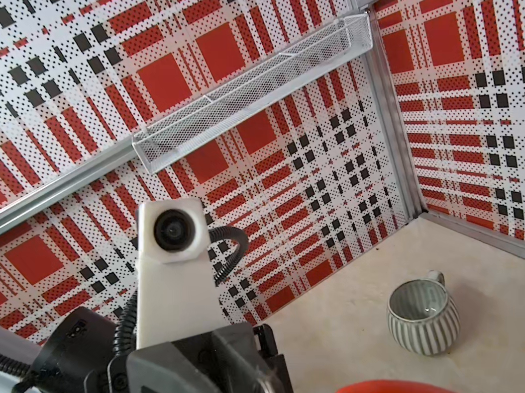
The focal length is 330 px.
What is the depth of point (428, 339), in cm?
47.4
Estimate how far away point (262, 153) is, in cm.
69.9
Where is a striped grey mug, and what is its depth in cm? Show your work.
Location: (418, 329)
Endpoints: (390, 331), (455, 305)
Apparent span = √((455 - 390)² + (331 - 305)²) = 70 px
Real span ≈ 9.6 cm
Distance = focal length × real span / apparent span = 330 × 9.6 / 70 = 45.3 cm
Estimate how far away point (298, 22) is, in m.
0.639
